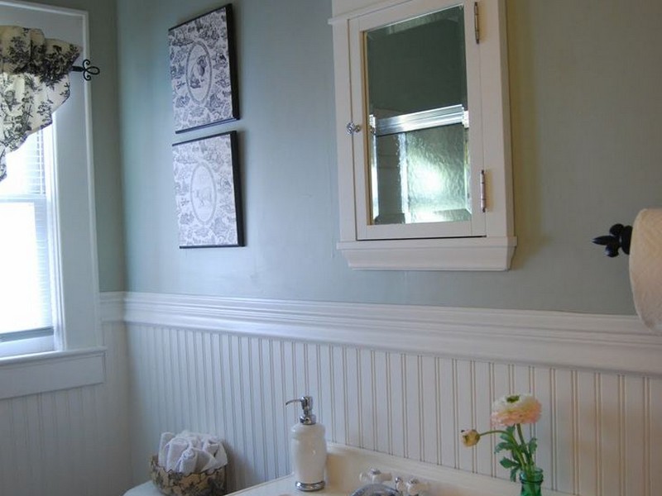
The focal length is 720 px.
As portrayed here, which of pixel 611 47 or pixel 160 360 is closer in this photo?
pixel 611 47

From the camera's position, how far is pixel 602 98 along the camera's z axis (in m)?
1.26

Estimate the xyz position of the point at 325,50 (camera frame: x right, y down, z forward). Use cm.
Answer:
(-1, -48, 175)

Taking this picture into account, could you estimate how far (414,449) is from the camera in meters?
1.58

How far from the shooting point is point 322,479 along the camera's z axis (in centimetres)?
169

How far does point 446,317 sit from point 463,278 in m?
0.09

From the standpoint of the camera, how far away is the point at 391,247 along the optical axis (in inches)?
61.1

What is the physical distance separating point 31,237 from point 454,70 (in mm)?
1520

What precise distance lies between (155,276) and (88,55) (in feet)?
2.57

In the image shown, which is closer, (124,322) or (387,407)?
(387,407)

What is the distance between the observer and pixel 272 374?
1.94 meters

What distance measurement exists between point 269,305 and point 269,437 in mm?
367

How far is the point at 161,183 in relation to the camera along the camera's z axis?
233 cm

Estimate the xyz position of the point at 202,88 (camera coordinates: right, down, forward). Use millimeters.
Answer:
(-376, -466, 2107)

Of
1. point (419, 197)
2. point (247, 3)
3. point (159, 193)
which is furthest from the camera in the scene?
point (159, 193)

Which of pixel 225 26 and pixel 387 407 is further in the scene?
pixel 225 26

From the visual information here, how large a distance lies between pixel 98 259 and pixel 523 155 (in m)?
1.60

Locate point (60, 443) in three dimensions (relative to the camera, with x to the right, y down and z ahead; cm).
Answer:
(-88, 64, 234)

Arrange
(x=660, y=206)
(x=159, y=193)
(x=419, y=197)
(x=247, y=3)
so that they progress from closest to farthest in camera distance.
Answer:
(x=660, y=206) → (x=419, y=197) → (x=247, y=3) → (x=159, y=193)

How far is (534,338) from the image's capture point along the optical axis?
136cm

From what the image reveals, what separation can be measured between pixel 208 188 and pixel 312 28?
0.58m

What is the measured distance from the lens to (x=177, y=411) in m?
2.30

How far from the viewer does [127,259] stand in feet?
8.16
